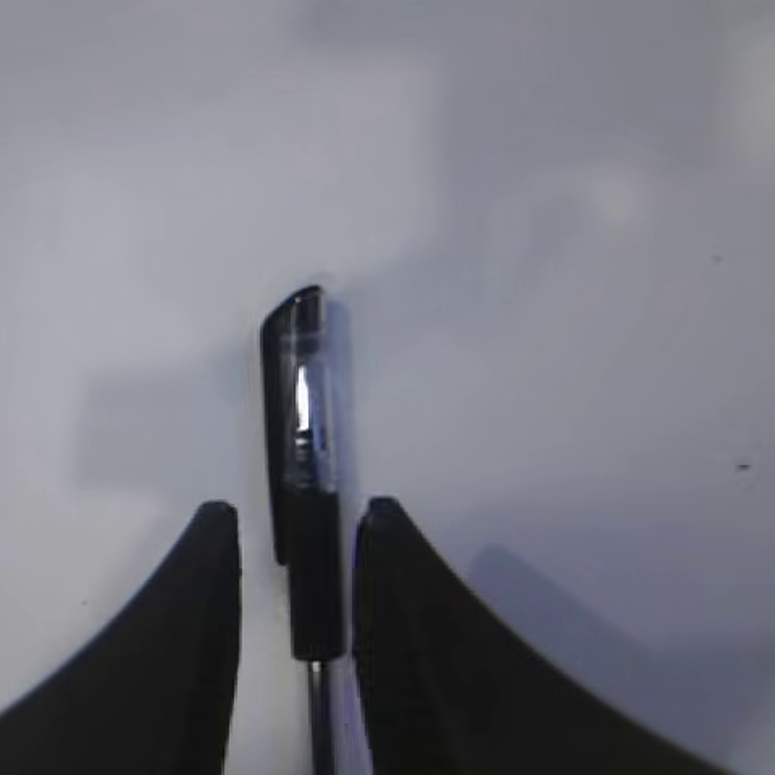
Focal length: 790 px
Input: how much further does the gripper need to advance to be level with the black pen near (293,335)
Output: 1.5 in
